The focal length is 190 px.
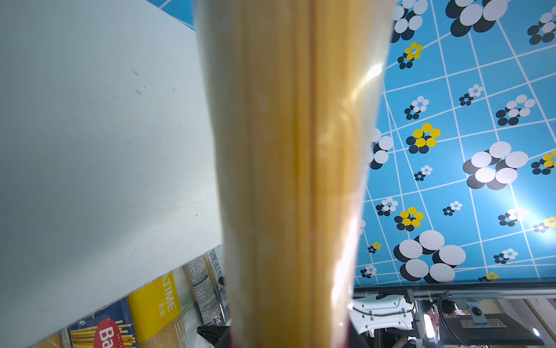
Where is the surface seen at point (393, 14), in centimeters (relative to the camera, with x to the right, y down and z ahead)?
(31.2, -41.7, 58.8)

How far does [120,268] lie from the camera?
0.097 metres

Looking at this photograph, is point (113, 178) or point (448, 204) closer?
point (113, 178)

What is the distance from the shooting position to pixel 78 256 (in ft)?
0.282

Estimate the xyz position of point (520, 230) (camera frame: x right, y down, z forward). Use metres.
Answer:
(0.715, 0.203, 0.603)

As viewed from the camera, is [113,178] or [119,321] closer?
[113,178]

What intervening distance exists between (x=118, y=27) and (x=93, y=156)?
0.085 metres

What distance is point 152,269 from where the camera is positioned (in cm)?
10.8

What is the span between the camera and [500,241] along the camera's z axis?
0.631 meters

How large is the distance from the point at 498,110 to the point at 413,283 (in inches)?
25.28

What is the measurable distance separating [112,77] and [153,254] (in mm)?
102

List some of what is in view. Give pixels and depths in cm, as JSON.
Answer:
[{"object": "white shelf board", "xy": [90, 135], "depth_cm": 10.1}]

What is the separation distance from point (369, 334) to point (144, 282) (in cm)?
49.6

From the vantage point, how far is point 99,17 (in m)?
0.120

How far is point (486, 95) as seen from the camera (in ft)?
1.807

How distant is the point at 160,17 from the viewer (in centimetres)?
16.2

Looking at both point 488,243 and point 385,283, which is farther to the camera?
point 385,283

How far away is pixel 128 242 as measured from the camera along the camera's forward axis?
10.2 cm
